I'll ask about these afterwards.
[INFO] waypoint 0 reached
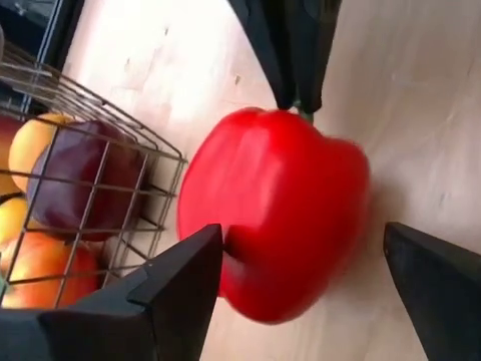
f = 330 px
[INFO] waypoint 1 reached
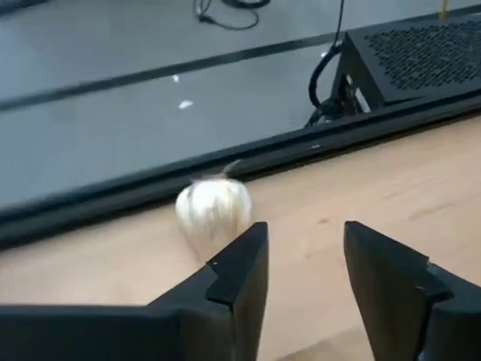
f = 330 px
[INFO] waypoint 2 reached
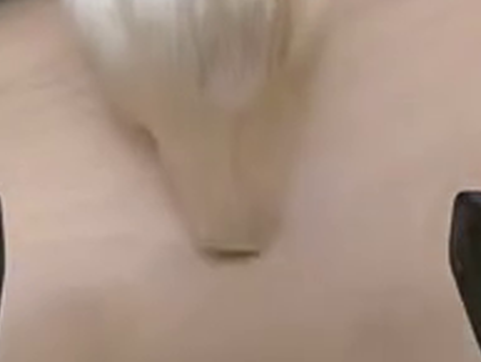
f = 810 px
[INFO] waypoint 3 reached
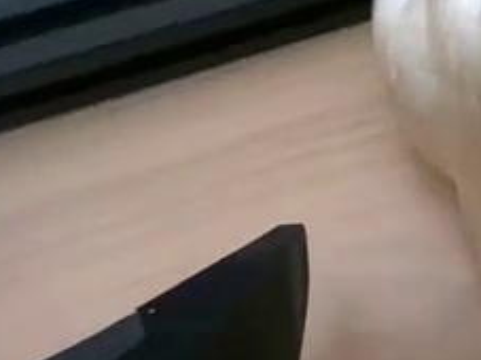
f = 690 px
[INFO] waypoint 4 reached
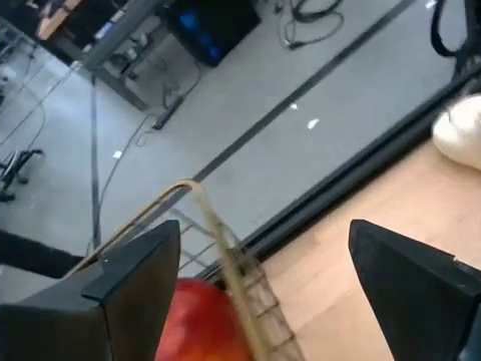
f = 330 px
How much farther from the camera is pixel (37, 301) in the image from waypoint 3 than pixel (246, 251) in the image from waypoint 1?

6.9 centimetres

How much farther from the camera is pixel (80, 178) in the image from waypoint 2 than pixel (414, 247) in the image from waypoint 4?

6.9 centimetres

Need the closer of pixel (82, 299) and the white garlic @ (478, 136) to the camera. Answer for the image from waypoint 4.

Pixel (82, 299)

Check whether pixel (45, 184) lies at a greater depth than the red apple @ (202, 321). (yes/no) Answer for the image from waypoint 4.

Yes

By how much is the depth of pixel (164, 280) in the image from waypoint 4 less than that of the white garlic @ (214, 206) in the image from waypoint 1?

8.6 centimetres

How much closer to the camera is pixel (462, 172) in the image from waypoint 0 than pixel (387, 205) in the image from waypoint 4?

11.9 centimetres

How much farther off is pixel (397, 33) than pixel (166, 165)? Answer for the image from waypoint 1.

52.1 centimetres

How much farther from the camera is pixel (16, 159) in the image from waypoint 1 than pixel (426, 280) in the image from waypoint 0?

125.9 centimetres

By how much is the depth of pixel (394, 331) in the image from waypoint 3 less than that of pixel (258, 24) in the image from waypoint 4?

206.8 centimetres

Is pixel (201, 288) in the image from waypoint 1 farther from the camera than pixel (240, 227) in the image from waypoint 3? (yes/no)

No

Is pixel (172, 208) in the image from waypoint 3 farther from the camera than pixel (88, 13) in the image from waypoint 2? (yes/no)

Yes

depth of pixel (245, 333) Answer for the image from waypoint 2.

14.5 centimetres

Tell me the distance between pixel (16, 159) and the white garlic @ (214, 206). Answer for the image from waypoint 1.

143.5 centimetres

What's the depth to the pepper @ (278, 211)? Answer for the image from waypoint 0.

10.4 centimetres

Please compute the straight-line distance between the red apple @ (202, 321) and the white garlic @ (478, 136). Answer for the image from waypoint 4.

21.2 centimetres

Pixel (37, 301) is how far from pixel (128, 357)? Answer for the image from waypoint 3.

8.4 centimetres

